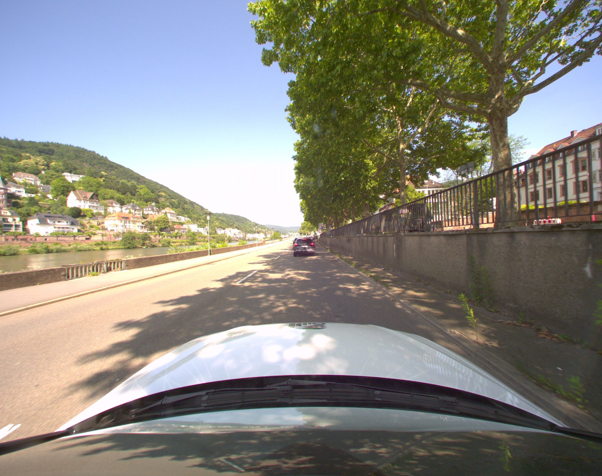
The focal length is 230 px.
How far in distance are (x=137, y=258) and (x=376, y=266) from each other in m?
13.4

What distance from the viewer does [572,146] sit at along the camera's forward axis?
2.83 m

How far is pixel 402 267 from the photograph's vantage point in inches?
310

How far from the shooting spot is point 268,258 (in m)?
17.8

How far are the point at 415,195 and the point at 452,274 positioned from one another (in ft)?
153

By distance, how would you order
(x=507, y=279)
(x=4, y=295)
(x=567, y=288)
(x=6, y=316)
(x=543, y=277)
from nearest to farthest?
(x=567, y=288) < (x=543, y=277) < (x=507, y=279) < (x=6, y=316) < (x=4, y=295)

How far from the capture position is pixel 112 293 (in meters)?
7.28

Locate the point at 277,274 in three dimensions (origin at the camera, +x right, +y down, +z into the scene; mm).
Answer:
(-988, 1517, 9564)

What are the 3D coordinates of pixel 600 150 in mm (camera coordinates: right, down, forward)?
(3484, -1002, 2603)

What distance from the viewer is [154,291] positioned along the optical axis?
23.7ft

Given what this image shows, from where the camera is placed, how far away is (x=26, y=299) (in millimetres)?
6512

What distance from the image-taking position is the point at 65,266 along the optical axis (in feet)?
31.8

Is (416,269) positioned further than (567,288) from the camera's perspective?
Yes

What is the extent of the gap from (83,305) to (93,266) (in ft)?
20.8

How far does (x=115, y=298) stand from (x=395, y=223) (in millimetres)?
9590

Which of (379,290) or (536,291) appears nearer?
(536,291)

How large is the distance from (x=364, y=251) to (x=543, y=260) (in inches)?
399

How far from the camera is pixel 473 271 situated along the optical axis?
14.5 feet

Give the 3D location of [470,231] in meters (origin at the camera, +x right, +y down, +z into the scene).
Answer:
(3.34, -0.12, 4.46)

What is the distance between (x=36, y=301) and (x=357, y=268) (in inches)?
411

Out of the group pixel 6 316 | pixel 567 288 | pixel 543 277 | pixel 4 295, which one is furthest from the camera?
pixel 4 295

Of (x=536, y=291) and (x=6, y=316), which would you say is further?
(x=6, y=316)

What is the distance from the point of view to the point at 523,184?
11.7 feet
